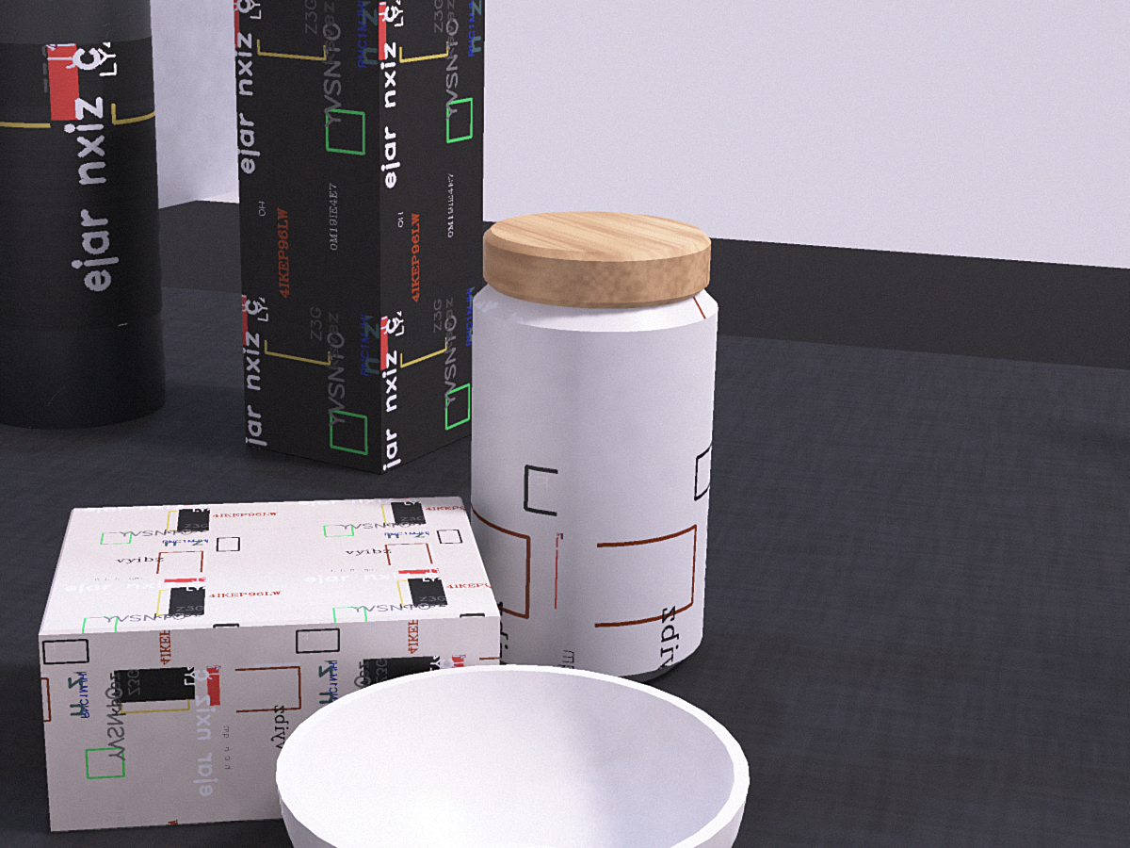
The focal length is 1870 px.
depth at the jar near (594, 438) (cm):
49.3
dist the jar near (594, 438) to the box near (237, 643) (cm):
11.4
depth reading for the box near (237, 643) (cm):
43.0
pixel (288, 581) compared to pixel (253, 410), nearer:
pixel (288, 581)
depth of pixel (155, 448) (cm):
71.8
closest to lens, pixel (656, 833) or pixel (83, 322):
pixel (656, 833)
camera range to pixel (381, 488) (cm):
68.0
